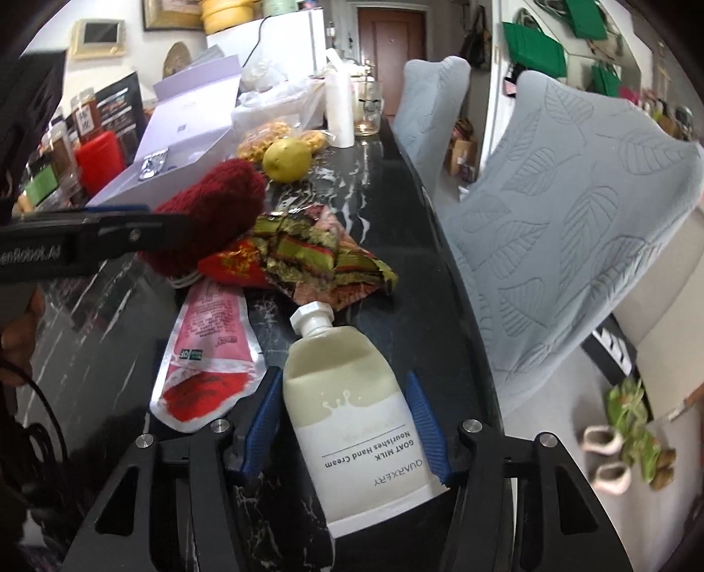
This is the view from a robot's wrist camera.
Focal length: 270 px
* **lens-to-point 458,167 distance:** 195cm.
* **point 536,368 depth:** 30cm.
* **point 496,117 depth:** 133cm.
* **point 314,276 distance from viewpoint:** 13cm.
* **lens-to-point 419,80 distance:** 63cm.
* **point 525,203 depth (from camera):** 35cm.
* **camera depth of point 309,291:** 13cm.
